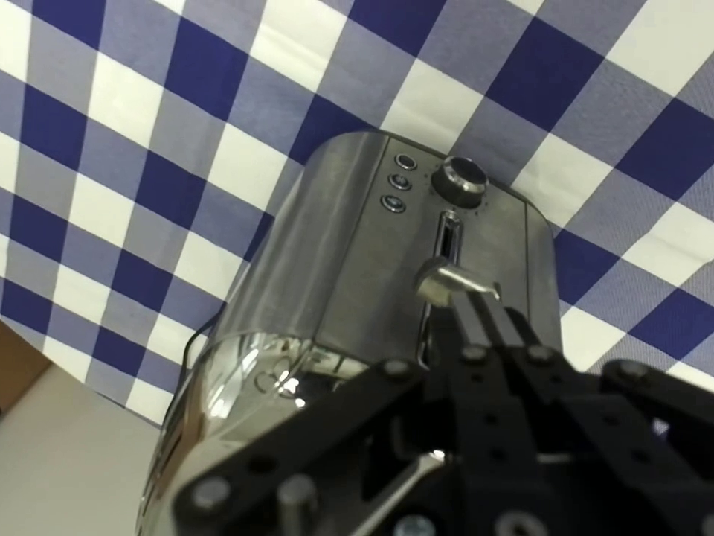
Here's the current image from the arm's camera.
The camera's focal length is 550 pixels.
### Estimate the distance from the camera to the round knob at column 461, row 180. Use centimetres. Number only.
26.0

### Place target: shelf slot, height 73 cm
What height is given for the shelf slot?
73 cm

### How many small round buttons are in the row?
Three buttons

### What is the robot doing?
The gripper seems to be working the lever on a metal appliance.

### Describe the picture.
A dark gripper reaches toward a shiny silver toaster lying on a blue and white checkered cloth.

